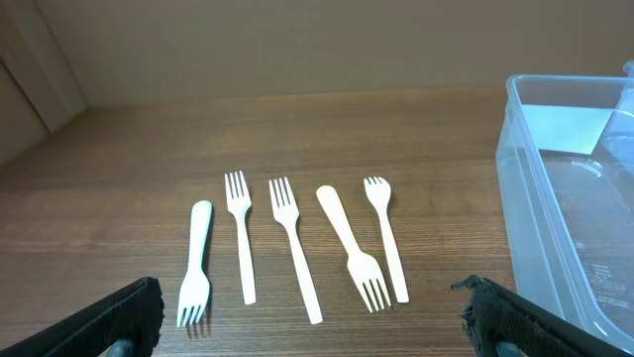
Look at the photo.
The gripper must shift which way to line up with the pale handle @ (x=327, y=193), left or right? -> Right
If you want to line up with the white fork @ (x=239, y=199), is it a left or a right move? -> Left
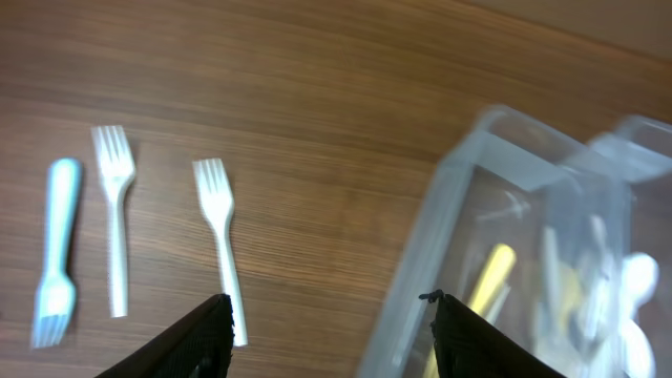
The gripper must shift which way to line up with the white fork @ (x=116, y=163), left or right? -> Left
